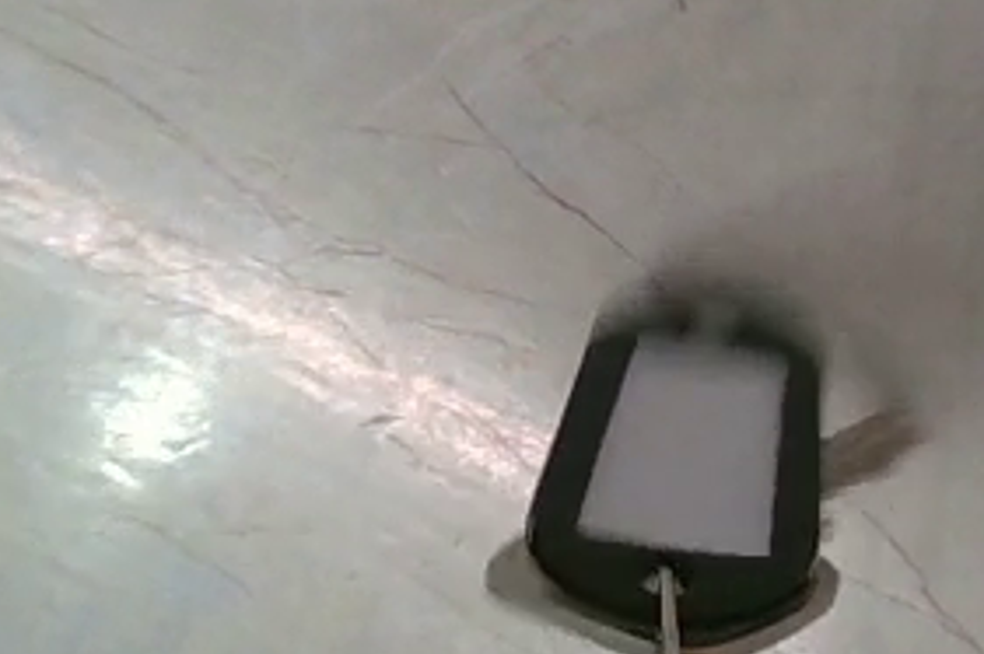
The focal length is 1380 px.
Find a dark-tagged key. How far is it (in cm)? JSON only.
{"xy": [684, 459], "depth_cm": 10.1}
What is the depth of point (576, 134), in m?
0.136
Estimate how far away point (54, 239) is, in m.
0.143
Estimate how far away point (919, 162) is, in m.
0.134
